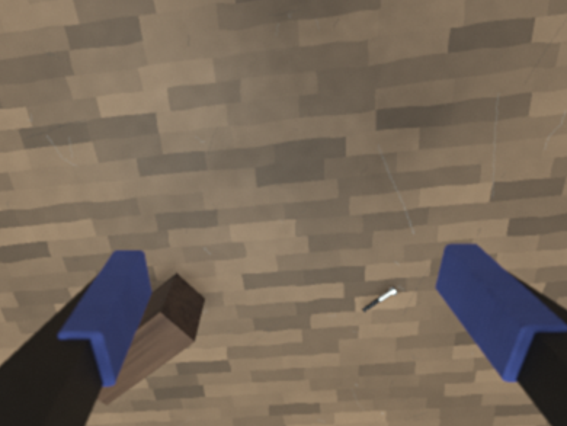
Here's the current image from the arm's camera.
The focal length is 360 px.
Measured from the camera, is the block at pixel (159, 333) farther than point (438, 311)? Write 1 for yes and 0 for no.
0
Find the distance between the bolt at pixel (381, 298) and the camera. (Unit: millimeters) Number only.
205
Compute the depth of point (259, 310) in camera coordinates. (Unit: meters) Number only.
0.209
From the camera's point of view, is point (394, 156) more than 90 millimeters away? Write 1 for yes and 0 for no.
1
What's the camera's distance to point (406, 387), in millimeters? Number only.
238
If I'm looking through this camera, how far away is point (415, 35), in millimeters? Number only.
157
